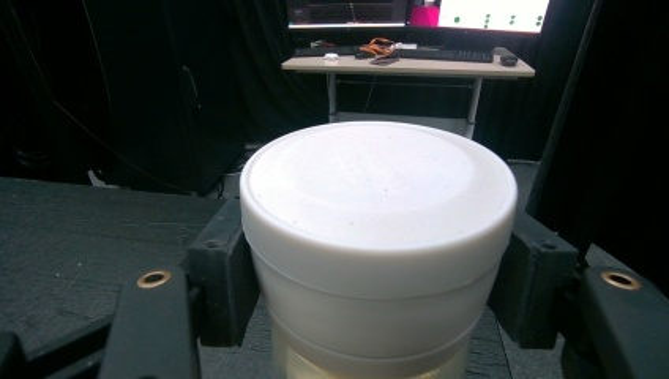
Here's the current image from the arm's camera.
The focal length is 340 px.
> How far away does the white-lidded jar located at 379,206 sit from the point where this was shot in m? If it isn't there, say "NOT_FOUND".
Approximately 0.07 m.
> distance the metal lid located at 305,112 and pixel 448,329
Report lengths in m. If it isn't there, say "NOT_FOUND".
NOT_FOUND
